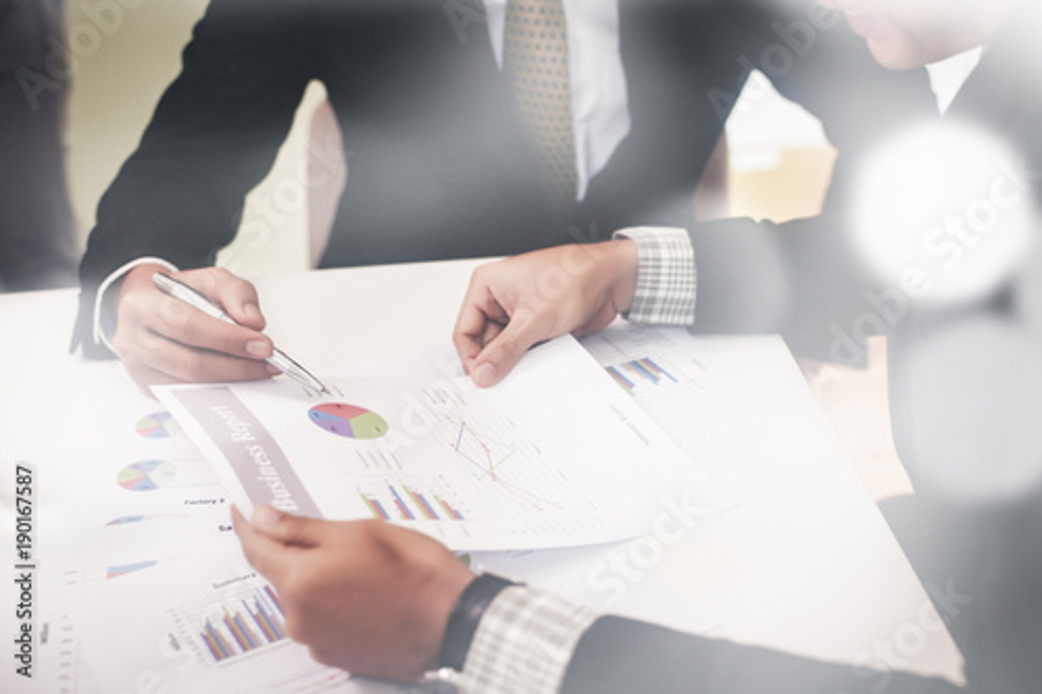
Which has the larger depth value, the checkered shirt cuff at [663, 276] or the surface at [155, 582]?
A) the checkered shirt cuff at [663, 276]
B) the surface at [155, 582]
A
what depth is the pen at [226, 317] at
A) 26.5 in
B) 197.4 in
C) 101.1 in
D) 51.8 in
A
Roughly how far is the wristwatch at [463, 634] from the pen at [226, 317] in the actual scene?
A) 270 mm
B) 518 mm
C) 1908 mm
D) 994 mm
A
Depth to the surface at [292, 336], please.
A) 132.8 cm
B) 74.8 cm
B
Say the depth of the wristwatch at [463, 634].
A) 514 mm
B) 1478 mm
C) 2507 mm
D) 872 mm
A
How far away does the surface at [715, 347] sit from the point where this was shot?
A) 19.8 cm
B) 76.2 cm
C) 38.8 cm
B
